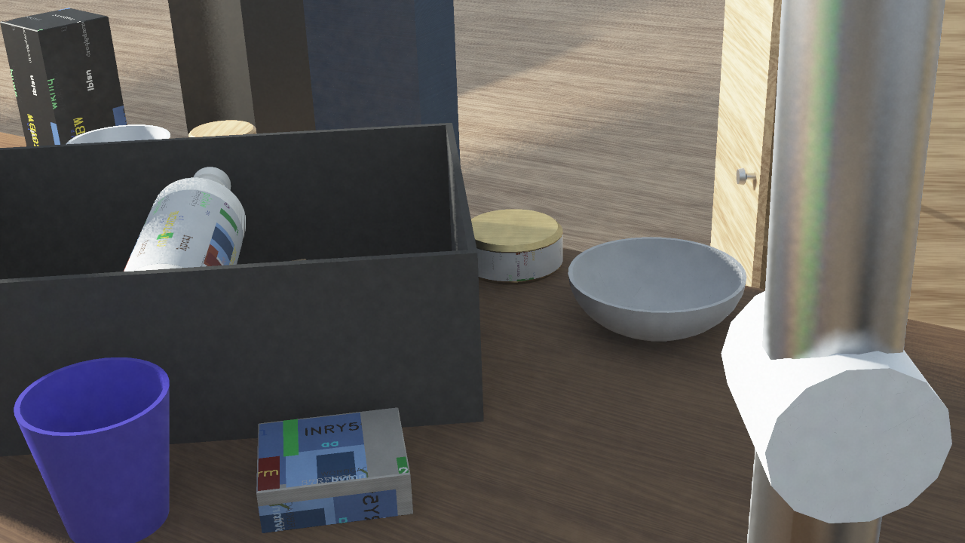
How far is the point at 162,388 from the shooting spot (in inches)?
24.71

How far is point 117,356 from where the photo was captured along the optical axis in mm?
684

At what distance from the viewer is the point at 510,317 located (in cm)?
85.6

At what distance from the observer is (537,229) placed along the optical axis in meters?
0.920

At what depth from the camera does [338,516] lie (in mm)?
632

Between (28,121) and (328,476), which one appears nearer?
(328,476)

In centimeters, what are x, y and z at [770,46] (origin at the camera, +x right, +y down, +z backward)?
(43.3, -33.8, -168.1)

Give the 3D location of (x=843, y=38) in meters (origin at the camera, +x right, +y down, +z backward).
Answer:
(0.120, -0.077, -0.371)

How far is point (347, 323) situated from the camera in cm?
68.8

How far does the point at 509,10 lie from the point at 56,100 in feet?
13.754

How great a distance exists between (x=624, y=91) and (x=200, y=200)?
10.426 ft

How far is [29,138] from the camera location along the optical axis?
1.068m

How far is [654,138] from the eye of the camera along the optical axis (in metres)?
3.375

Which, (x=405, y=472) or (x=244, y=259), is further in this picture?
(x=244, y=259)

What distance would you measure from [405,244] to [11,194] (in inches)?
12.58

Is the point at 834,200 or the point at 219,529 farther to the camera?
the point at 219,529

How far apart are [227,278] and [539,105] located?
10.245 feet
